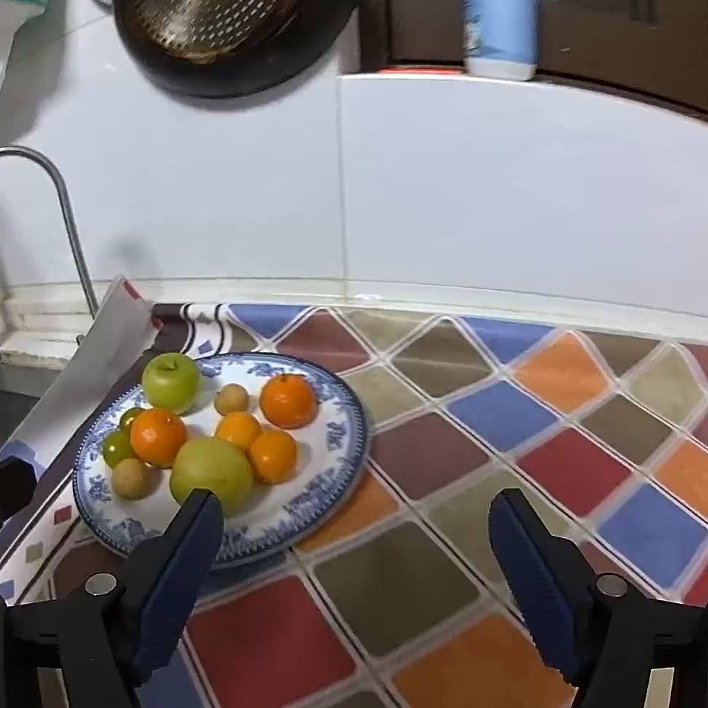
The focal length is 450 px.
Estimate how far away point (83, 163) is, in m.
0.373
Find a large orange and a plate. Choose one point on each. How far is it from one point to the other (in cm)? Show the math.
Large orange: pixel (286, 398), depth ≈ 31.3 cm
Plate: pixel (278, 515), depth ≈ 25.2 cm
Offset in the image plane ≈ 6.6 cm
Depth offset = 31.3 - 25.2 = 6.1 cm
Straight-line distance = √(offset in the image plane² + depth offset²) = √(6.6² + 6.1²) = 9.0 cm
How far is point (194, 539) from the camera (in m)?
0.093
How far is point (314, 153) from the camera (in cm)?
34.3
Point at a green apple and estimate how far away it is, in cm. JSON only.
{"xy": [170, 378], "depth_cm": 31.8}
